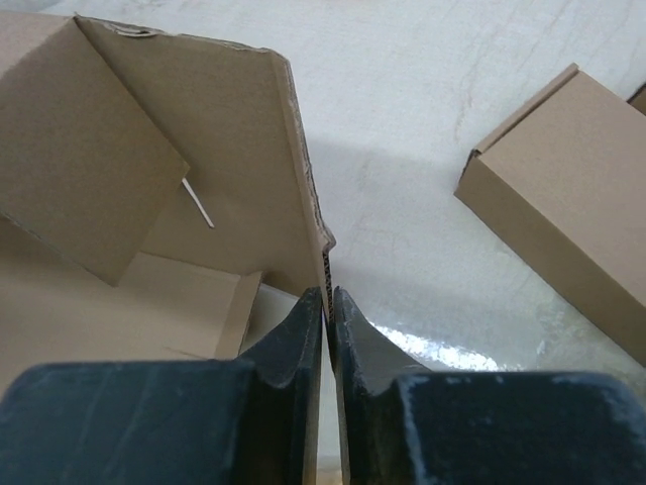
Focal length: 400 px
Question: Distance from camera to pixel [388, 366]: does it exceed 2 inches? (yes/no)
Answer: Yes.

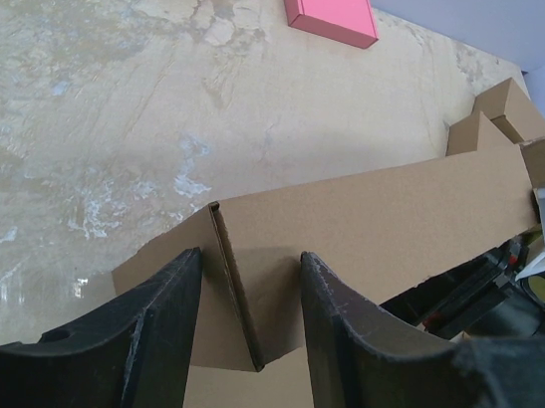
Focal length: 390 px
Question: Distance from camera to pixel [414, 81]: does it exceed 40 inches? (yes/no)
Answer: No.

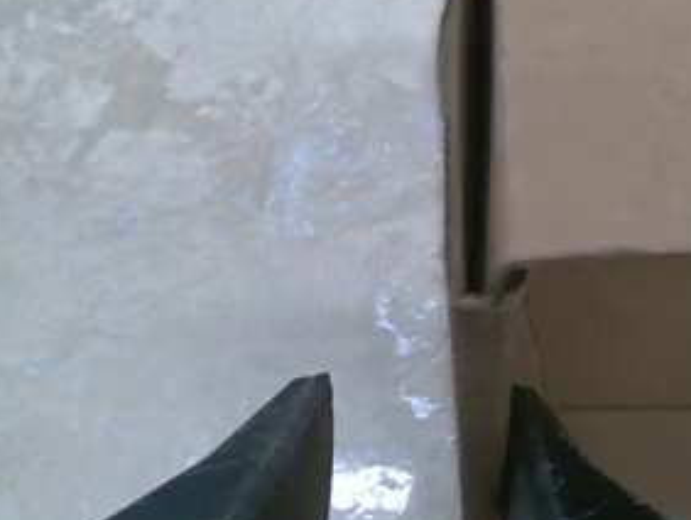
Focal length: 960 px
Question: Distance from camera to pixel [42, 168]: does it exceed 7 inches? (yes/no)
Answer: Yes.

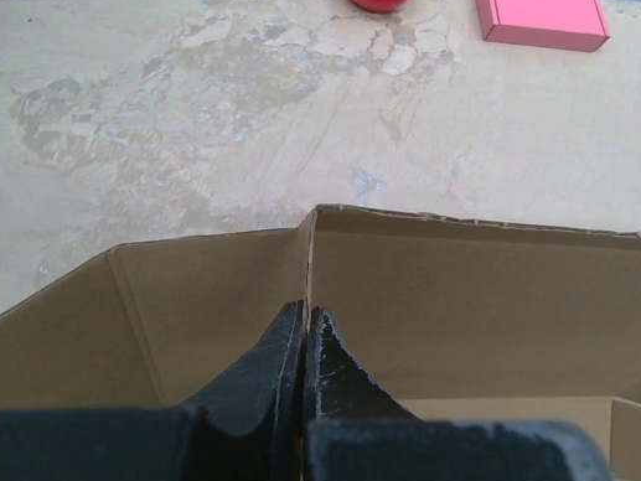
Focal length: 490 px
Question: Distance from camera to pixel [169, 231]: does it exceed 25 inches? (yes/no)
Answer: No.

